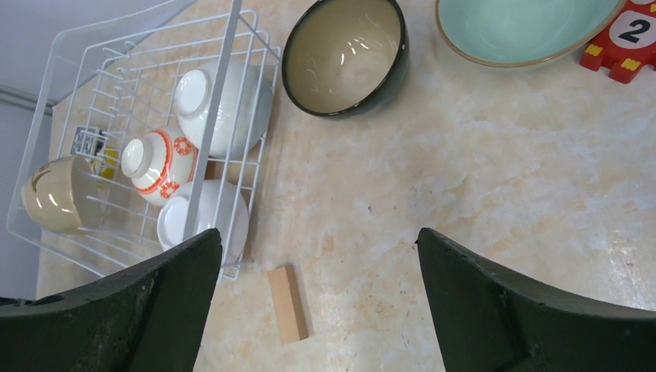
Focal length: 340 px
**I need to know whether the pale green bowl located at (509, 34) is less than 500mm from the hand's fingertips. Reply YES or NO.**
YES

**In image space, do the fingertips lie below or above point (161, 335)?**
above

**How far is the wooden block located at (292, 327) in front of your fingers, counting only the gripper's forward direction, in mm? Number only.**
29

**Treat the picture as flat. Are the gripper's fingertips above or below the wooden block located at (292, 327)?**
above

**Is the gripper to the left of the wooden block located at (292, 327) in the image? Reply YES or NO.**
NO

